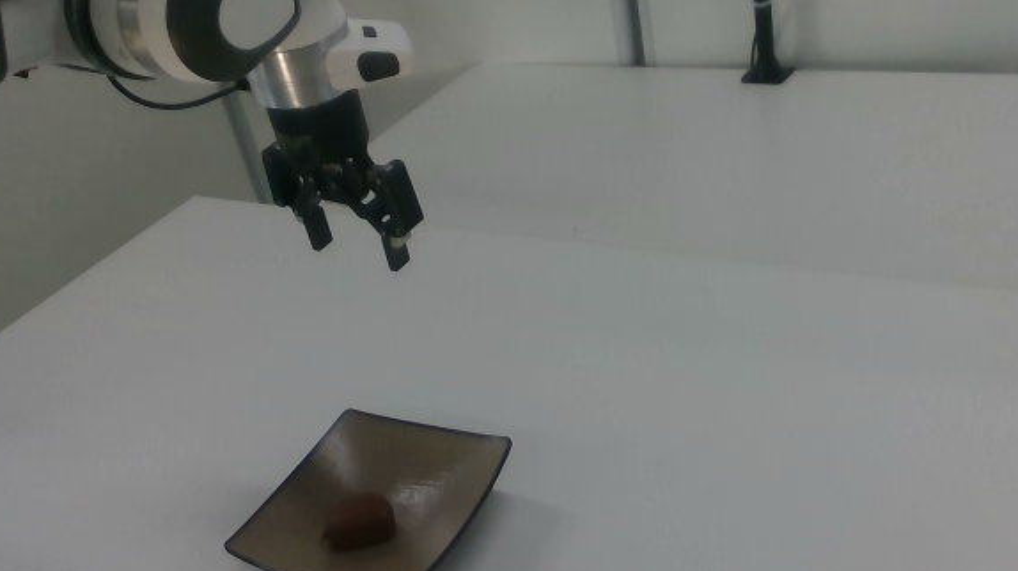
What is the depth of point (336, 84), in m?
0.84
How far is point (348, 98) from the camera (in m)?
0.86
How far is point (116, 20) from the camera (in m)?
0.72
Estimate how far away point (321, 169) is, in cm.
90.9
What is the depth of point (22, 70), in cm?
73.1
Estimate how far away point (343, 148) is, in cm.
87.2
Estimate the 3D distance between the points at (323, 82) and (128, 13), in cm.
15.8
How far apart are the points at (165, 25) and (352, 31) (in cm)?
17.5
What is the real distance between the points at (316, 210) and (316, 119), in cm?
14.1
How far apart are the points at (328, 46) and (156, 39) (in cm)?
14.4
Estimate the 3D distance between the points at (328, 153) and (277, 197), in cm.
12.1
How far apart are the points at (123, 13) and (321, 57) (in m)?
0.15
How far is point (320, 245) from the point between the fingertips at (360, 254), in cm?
4.4
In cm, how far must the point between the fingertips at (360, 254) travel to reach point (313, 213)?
5.7
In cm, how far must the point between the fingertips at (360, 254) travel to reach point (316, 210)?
5.7
